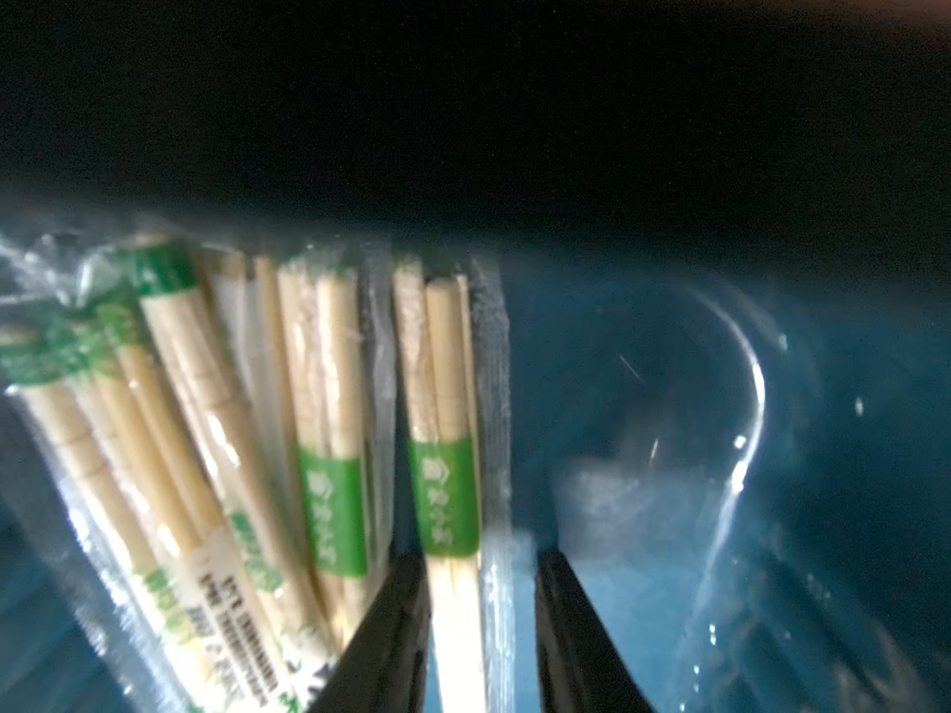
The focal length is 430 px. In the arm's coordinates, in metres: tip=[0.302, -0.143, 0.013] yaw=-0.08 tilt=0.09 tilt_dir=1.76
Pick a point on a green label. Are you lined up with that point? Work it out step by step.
Green label: at (442, 464)
Where the gripper would land: (481, 571)
Error right in the picture ≈ -0.006 m
Error up in the picture ≈ 0.030 m
Picture right, in the arm's axes = (cos(yaw), sin(yaw)) = (cos(-0.08), sin(-0.08)) = (0.997, -0.080)
Picture up, in the arm's axes = (-sin(yaw), cos(yaw)) = (0.080, 0.997)
Move = error right × picture right + error up × picture up = -0.006 × (0.997, -0.080) + 0.030 × (0.080, 0.997) = (-0.004, 0.030) m
New position = tip + move = (0.302, -0.143) + (-0.004, 0.030) = (0.298, -0.113) m
Length of the move = √((-0.004)² + 0.030²) = 0.030 m
Lined up (within 0.02 m)? 0.030 ≥ 0.02, so no
